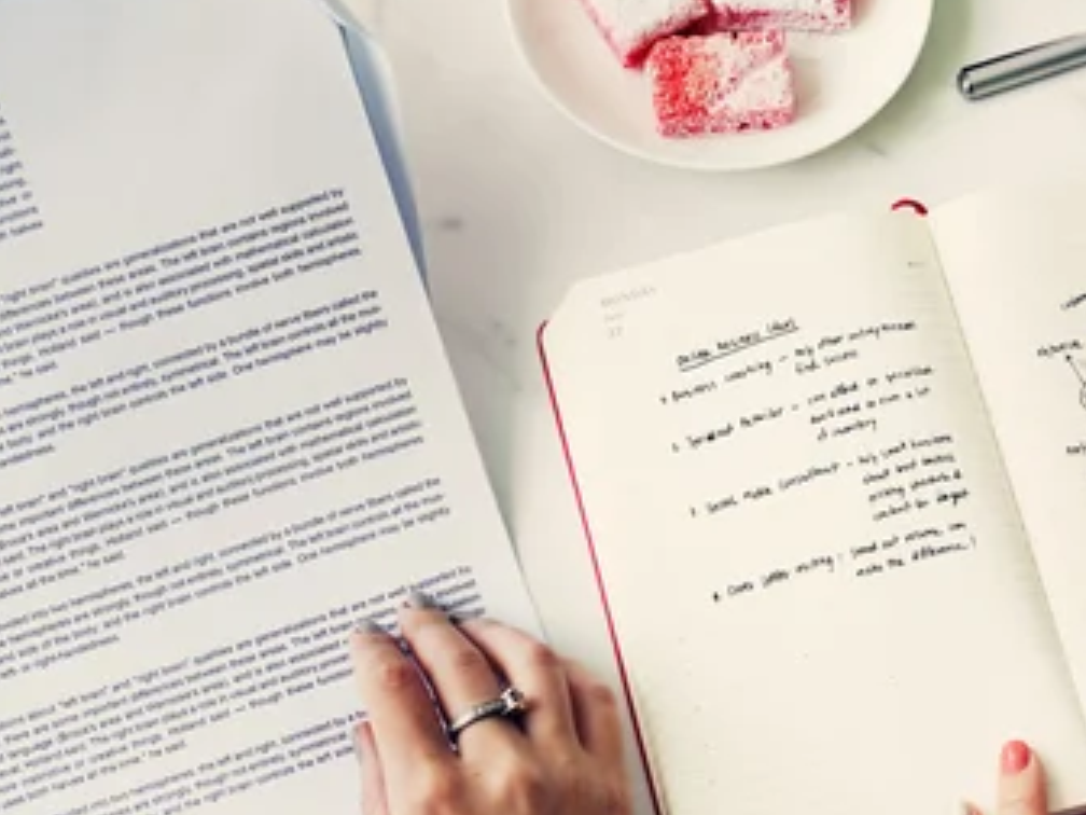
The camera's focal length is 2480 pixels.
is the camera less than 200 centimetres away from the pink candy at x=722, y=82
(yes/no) yes
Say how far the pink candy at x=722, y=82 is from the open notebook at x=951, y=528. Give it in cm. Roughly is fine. 18
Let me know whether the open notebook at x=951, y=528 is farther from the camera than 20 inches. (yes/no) yes
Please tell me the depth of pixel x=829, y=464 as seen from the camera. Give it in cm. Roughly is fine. 85
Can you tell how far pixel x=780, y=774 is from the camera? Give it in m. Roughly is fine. 0.83
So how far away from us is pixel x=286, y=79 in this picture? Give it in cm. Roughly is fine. 88
